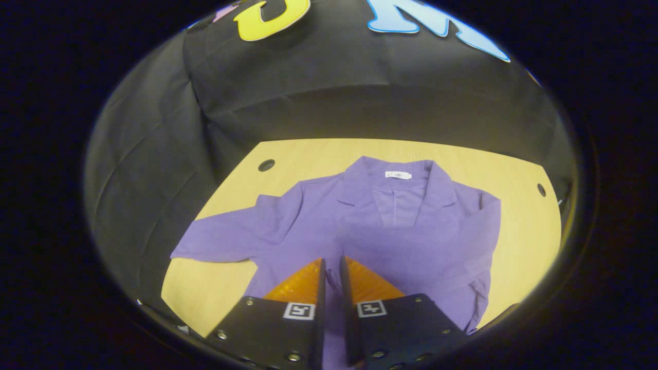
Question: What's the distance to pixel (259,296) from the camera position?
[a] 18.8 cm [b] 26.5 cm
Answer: [a]

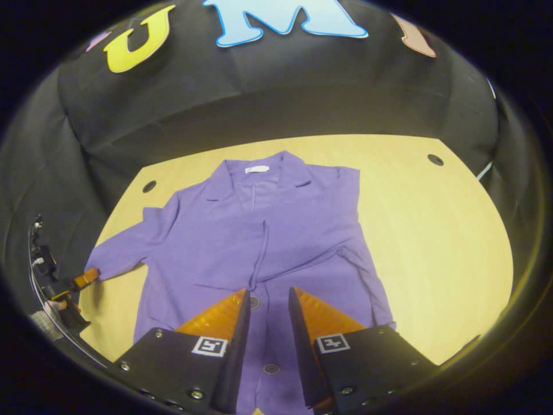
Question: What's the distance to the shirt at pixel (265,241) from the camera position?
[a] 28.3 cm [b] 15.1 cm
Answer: [a]

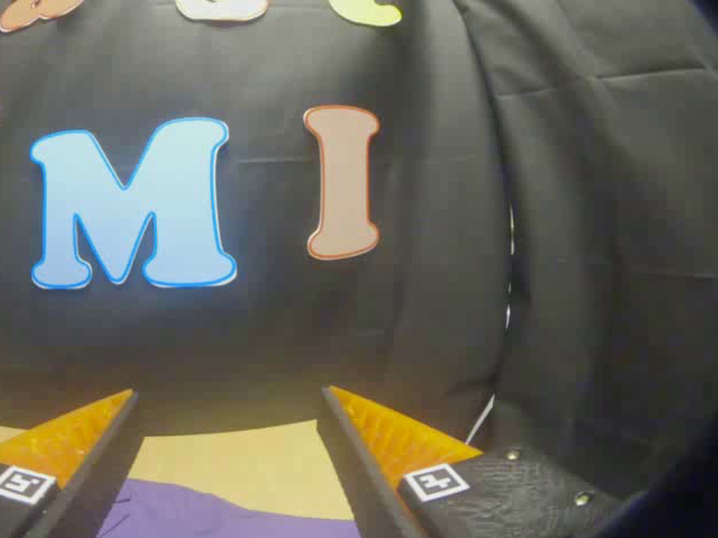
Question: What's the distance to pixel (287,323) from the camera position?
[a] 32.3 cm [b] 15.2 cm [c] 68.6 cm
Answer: [c]

